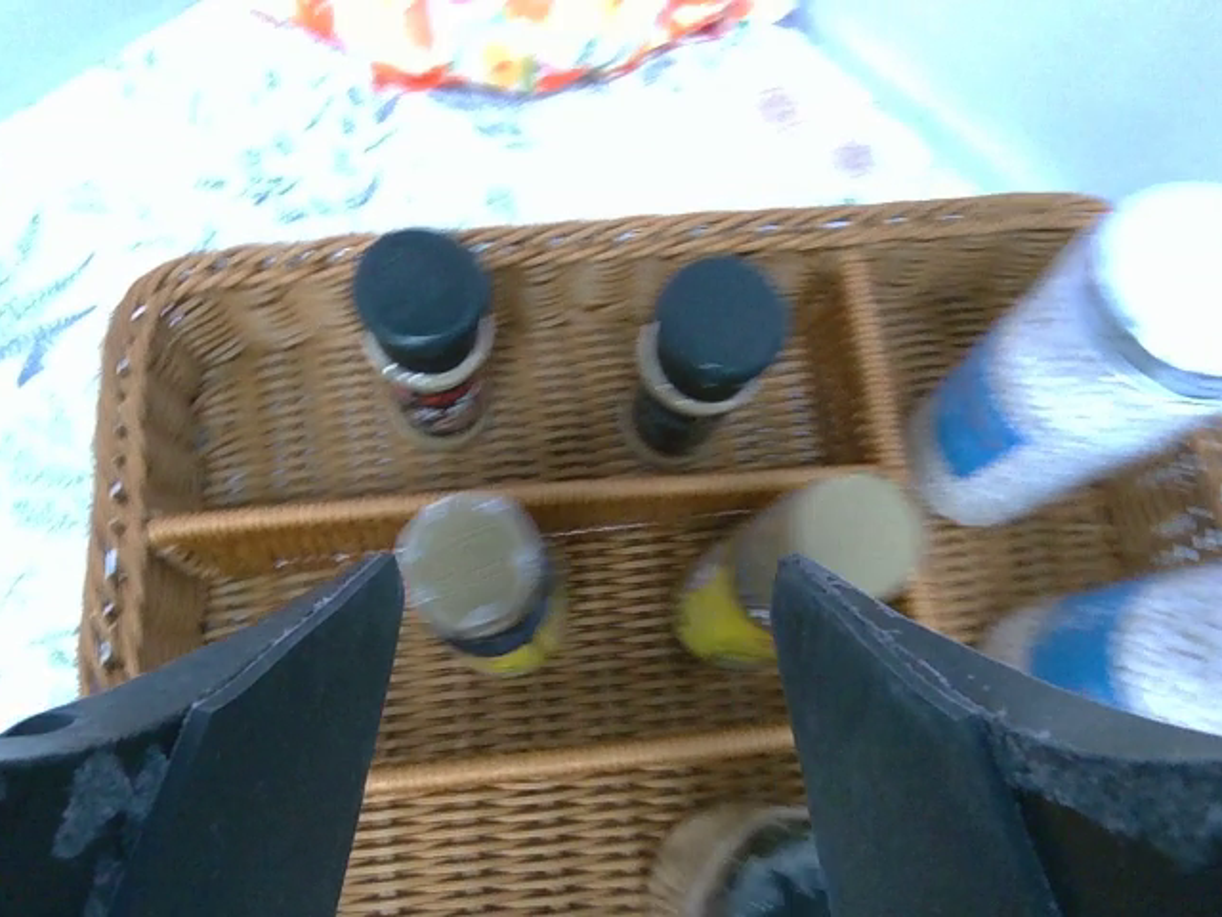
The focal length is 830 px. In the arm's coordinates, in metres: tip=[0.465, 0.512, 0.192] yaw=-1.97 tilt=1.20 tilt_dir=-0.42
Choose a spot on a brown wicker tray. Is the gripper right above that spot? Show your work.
Brown wicker tray: at (541, 772)
Going straight down, the gripper lands at: (565, 660)
Error right in the picture ≈ -0.008 m
Error up in the picture ≈ -0.039 m
Picture right, in the arm's axes = (cos(yaw), sin(yaw)) = (cos(-1.97), sin(-1.97)) = (-0.389, -0.921)
Picture up, in the arm's axes = (-sin(yaw), cos(yaw)) = (0.921, -0.389)
Move = error right * picture right + error up * picture up = -0.008 * (-0.389, -0.921) + (-0.039) * (0.921, -0.389) = (-0.033, 0.023) m
Target = tip + move = (0.465, 0.512) + (-0.033, 0.023) = (0.432, 0.535) m
Length of the move = sqrt((-0.033)^2 + 0.023^2) = 0.040 m
Lined up (within 0.02 m)? 0.040 >= 0.02, so no
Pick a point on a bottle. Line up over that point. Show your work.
Bottle: at (419, 276)
Going straight down, the gripper lands at: (565, 660)
Error right in the picture ≈ -0.046 m
Error up in the picture ≈ 0.100 m
Picture right, in the arm's axes = (cos(yaw), sin(yaw)) = (cos(-1.97), sin(-1.97)) = (-0.389, -0.921)
Picture up, in the arm's axes = (-sin(yaw), cos(yaw)) = (0.921, -0.389)
Move = error right * picture right + error up * picture up = -0.046 * (-0.389, -0.921) + 0.100 * (0.921, -0.389) = (0.110, 0.003) m
Target = tip + move = (0.465, 0.512) + (0.110, 0.003) = (0.575, 0.515) m
Length of the move = sqrt(0.110^2 + 0.003^2) = 0.110 m
Already lined up (within 0.02 m)? 0.110 >= 0.02, so no
